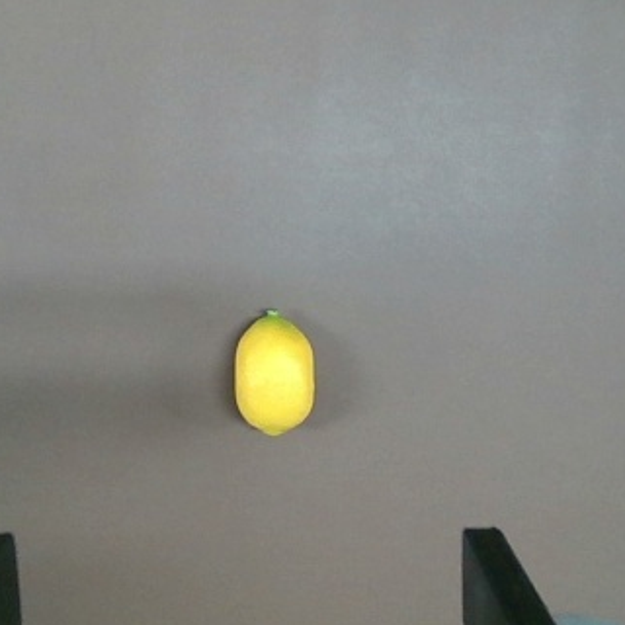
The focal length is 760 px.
[request] Robot, is the small oval yellow lemon near (x=272, y=354) under 1000 mm from your finger tips?
[reply] yes
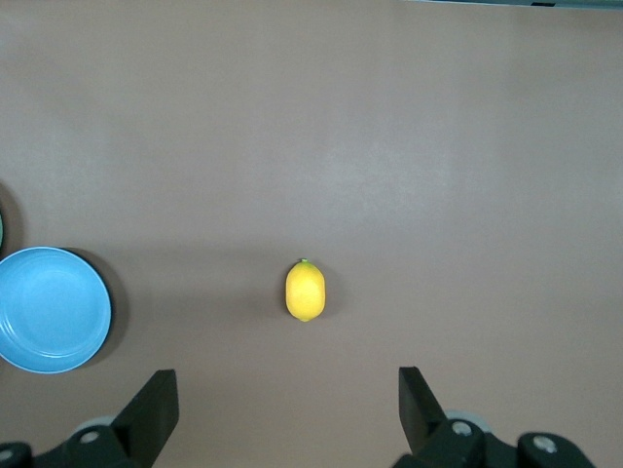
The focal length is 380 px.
[request] Robot, is the lemon near (x=306, y=280) under 500 mm from your finger tips?
[reply] yes
